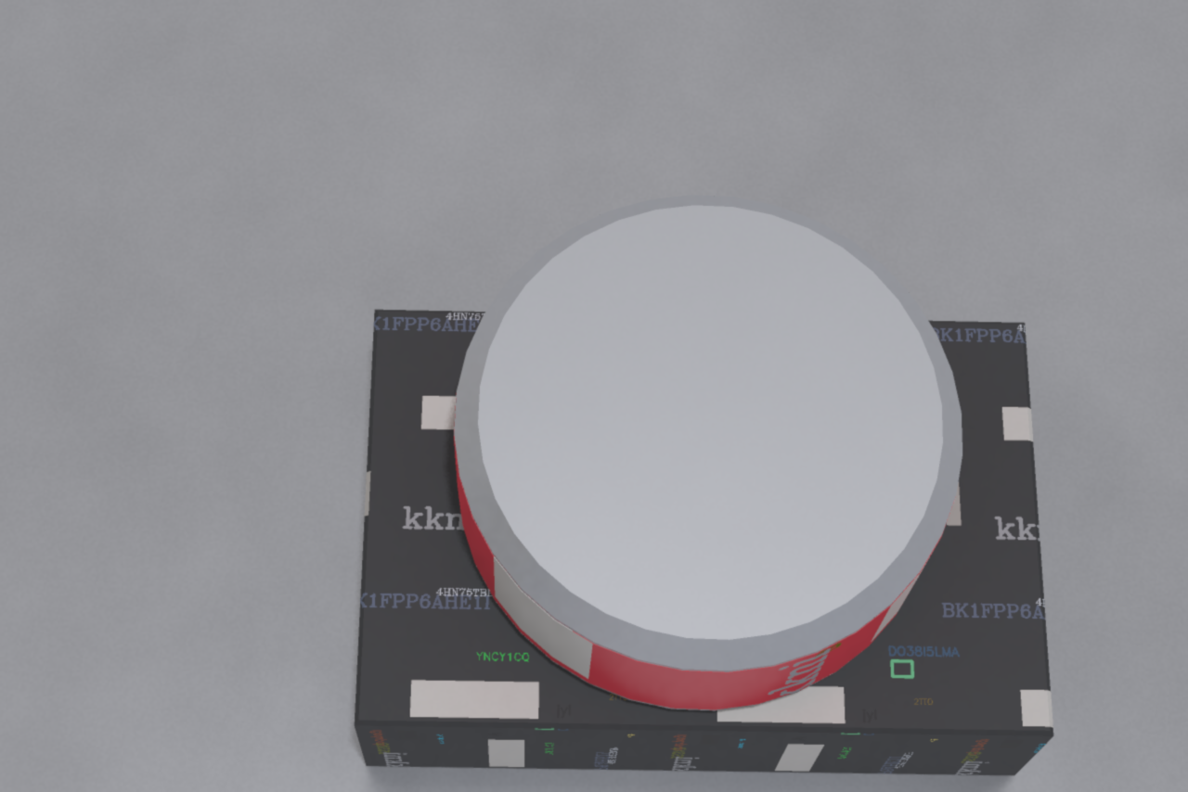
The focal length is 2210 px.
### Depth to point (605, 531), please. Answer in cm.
35.7 centimeters

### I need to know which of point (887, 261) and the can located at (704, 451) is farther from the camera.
Point (887, 261)

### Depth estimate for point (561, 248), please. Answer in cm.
37.7 centimeters

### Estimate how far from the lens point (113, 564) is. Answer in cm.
42.4 centimeters

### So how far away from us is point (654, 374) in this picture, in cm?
36.8 centimeters

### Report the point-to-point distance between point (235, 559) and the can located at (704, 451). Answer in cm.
11.0 centimeters

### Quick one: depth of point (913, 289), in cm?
45.1 centimeters

